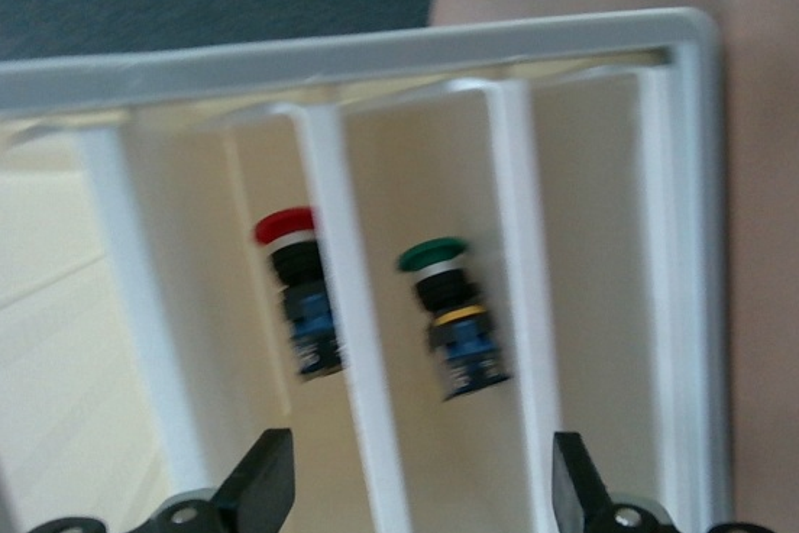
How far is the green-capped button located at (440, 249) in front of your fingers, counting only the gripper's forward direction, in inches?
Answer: 5.0
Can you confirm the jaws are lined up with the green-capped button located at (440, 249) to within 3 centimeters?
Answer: No
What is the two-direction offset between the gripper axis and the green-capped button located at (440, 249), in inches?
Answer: 0.1 right, then 2.2 up
